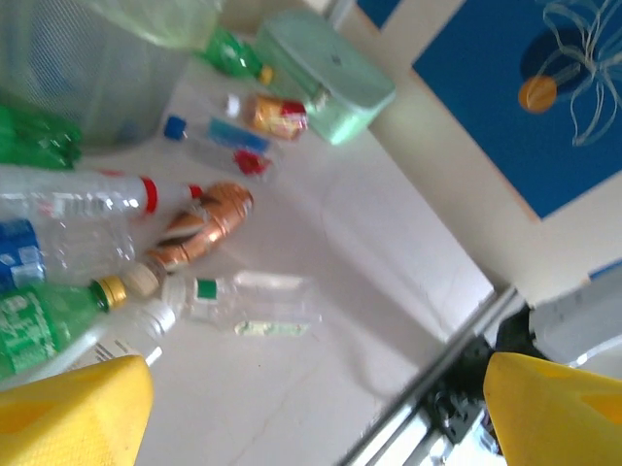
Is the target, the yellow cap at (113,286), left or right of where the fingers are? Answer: left
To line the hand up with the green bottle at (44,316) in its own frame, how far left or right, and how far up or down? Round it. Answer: left 8 inches / down 4 inches
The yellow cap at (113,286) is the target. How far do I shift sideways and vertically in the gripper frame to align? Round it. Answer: left 7 inches / down 4 inches
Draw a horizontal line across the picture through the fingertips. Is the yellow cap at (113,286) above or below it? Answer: above
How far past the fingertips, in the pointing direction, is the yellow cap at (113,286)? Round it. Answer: 8 inches
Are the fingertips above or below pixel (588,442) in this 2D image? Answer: above
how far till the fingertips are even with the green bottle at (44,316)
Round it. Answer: 6 inches
